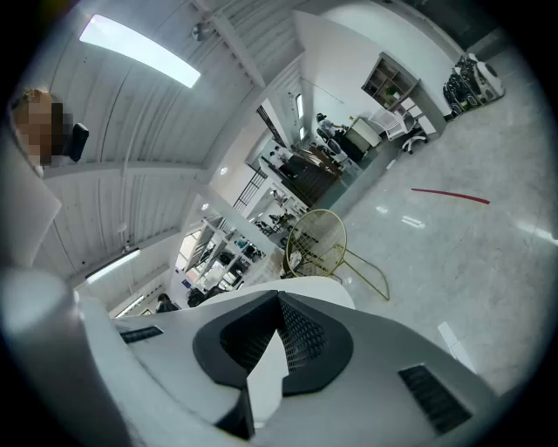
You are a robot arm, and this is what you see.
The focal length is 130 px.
The spot at <194, 162> and the chair at <319, 241>: distance? [m]
Write "null" for anything that's not in the picture. around 2.80 metres
